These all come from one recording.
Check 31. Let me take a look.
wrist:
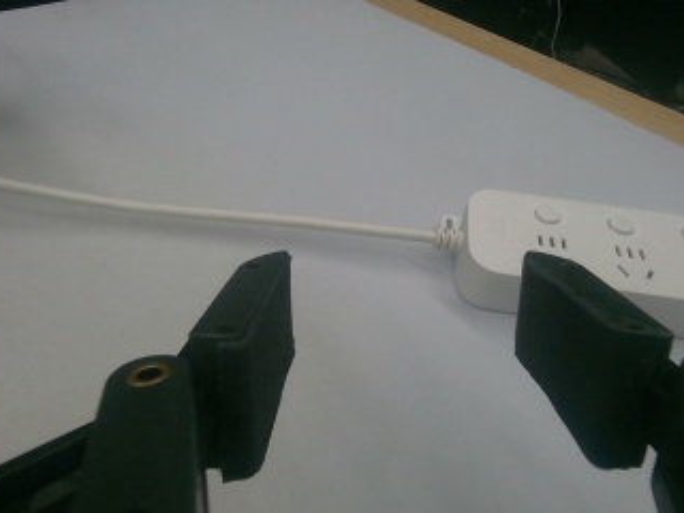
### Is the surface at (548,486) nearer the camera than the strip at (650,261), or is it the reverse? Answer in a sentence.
Between the strip at (650,261) and the surface at (548,486), the nearer to the camera turns out to be the surface at (548,486).

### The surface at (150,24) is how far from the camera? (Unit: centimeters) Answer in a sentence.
From the lens, the surface at (150,24) is about 49.0 centimetres away.

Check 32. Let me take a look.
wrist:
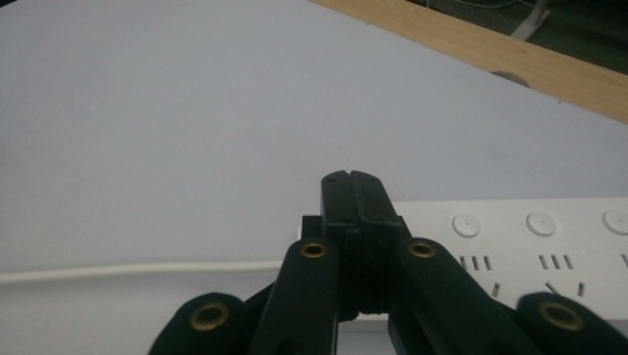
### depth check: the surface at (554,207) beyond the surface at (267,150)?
No

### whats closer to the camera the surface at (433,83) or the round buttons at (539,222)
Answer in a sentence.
In the depth comparison of the surface at (433,83) and the round buttons at (539,222), the closer one is the round buttons at (539,222).

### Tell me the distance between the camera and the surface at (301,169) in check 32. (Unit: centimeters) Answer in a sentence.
From the lens, the surface at (301,169) in check 32 is about 24.8 centimetres away.

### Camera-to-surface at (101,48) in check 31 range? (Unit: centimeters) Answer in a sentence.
Seen from the camera, the surface at (101,48) in check 31 lies at a depth of 44.6 centimetres.

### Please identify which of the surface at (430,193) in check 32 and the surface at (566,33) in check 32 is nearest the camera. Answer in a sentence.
Checking the surface at (430,193) in check 32 against the surface at (566,33) in check 32, the one with less depth is the surface at (430,193) in check 32.

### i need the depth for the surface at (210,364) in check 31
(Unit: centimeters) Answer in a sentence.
From the lens, the surface at (210,364) in check 31 is about 7.0 centimetres away.

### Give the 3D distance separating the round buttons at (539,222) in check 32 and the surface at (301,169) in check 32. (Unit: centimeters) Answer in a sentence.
The distance of the round buttons at (539,222) in check 32 from the surface at (301,169) in check 32 is about 15.6 centimetres.

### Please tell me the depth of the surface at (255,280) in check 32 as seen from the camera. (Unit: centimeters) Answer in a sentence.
The surface at (255,280) in check 32 lies at roughly 20.2 centimetres from the camera.

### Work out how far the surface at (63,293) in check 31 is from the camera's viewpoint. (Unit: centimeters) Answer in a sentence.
The surface at (63,293) in check 31 has a depth from the camera of 24.9 centimetres.

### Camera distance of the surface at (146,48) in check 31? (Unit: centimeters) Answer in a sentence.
The scene depth at the surface at (146,48) in check 31 is 45.1 centimetres.

